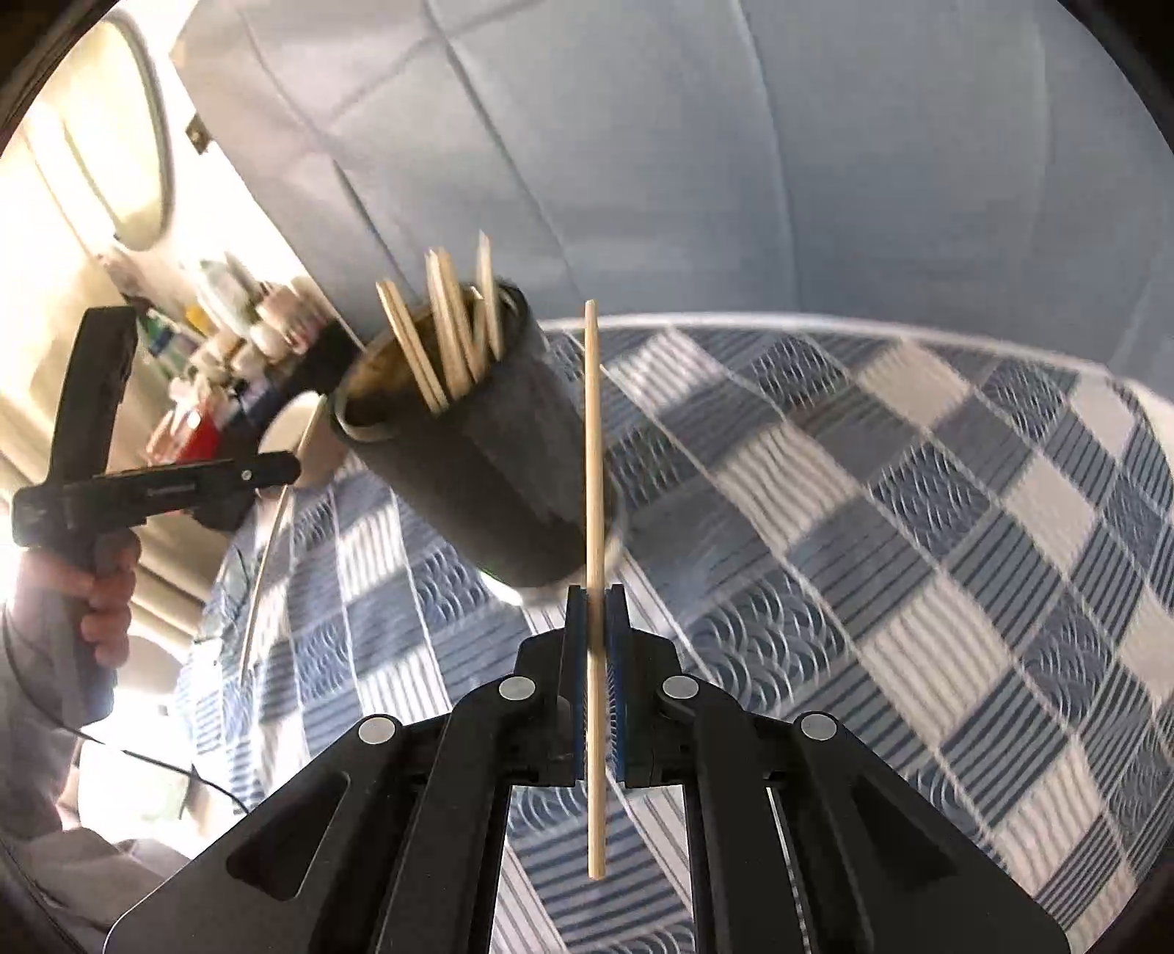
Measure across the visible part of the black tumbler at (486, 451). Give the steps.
True size: about 9.2 cm
Edges: (396, 494), (575, 411)
Apparent size = sqrt((575 - 396)^2 + (494 - 411)^2) = 197 px
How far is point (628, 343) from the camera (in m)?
0.395
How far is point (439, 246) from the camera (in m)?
0.391
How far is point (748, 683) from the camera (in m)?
0.208
